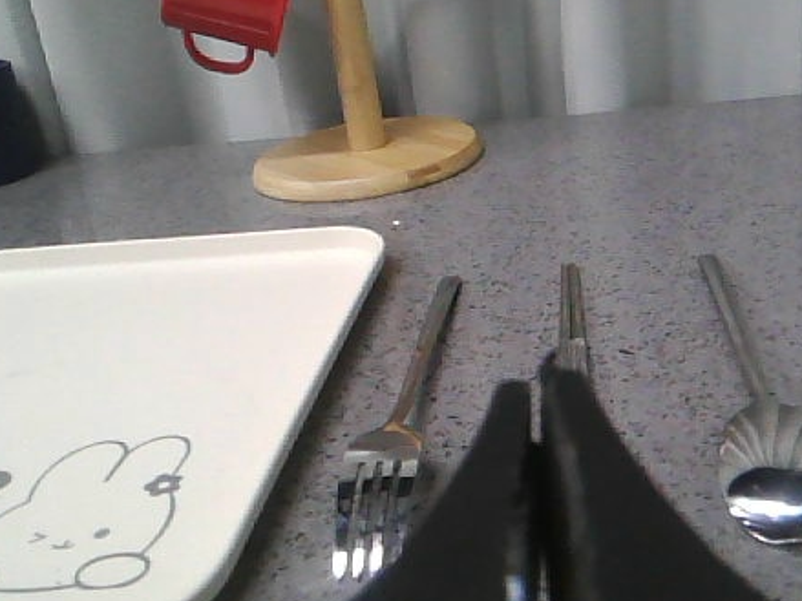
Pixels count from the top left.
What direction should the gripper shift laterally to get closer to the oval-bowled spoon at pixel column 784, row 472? right
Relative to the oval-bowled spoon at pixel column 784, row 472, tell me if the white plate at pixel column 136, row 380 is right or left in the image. left
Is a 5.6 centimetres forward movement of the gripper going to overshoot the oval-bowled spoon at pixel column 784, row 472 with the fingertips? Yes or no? no
